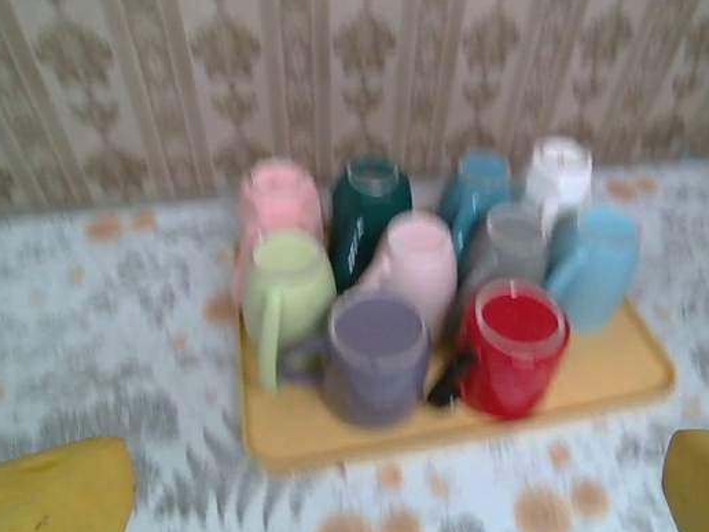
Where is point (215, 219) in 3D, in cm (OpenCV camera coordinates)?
(-15.4, -5.2, 60.4)

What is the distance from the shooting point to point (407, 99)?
2.017ft

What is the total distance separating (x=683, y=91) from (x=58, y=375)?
30.60 inches

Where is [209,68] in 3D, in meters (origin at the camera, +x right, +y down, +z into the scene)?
(-0.148, -0.203, 0.554)

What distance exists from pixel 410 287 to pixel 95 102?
1.263ft

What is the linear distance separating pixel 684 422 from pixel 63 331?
0.553 m

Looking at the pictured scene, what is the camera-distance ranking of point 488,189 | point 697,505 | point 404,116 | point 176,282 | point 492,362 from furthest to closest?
point 404,116 > point 176,282 > point 488,189 > point 492,362 > point 697,505

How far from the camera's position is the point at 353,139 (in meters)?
0.643

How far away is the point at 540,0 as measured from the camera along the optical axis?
1.817 ft

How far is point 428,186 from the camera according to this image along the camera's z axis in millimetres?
661

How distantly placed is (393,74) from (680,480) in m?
0.564

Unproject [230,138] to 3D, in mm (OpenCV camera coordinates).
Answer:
(-141, -145, 616)

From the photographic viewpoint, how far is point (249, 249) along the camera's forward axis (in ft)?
1.521

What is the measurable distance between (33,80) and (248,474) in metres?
0.431

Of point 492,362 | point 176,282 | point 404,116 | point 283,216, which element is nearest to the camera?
point 492,362

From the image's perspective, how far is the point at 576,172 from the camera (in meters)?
0.495

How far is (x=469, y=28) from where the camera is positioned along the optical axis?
1.852ft

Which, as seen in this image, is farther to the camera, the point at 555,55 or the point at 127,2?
the point at 555,55

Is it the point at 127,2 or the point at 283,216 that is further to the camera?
the point at 127,2

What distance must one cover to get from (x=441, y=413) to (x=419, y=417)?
0.062ft

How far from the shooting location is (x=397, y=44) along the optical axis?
0.567 m

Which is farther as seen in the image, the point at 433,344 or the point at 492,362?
the point at 433,344

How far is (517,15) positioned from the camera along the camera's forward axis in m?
0.562
